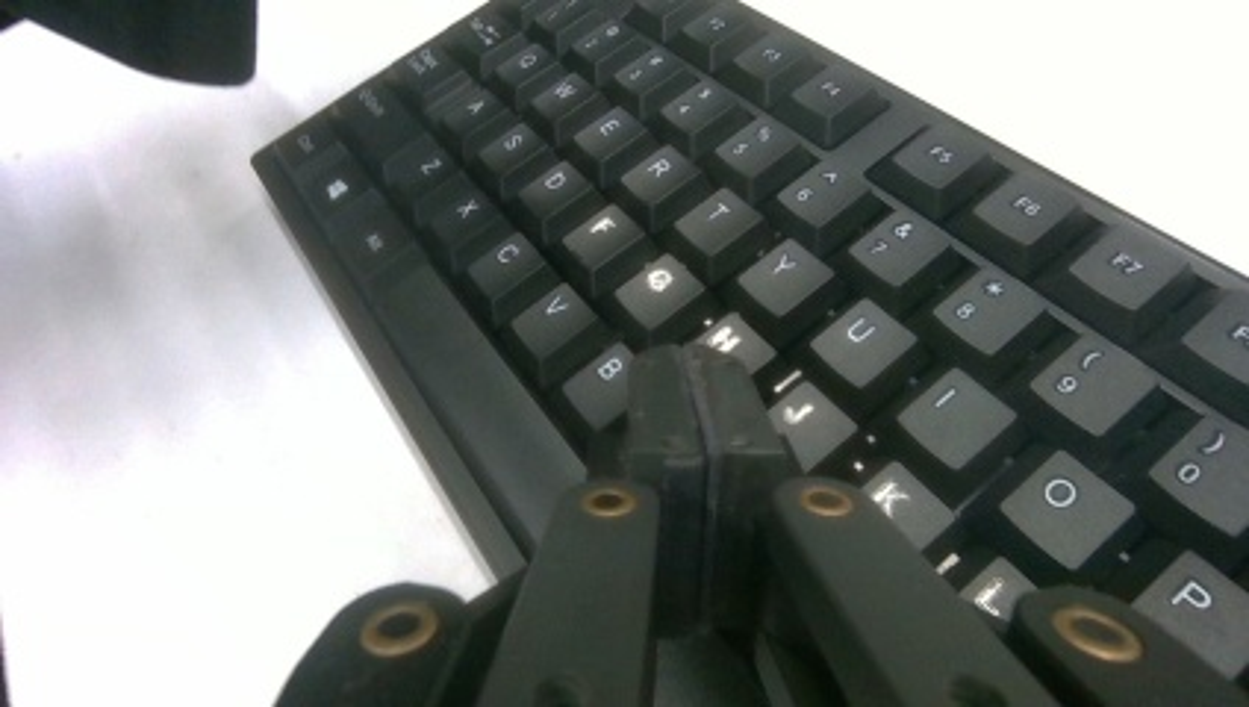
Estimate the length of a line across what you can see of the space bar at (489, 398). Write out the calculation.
Real size ≈ 1.6 cm
Edge pixels: (445, 428), (516, 381)
Apparent size = √((516 - 445)² + (428 - 381)²) = 85 px
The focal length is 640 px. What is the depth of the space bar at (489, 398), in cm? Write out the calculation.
Distance from the camera = focal length · real size / apparent size = 640 · 1.6 / 85 = 12.0 cm
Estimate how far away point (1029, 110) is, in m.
0.157
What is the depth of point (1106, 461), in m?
0.095
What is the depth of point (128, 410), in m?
0.159
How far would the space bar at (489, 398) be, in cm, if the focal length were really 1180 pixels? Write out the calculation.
Distance from the camera = focal length · real size / apparent size = 1180 · 1.6 / 85 = 22.2 cm
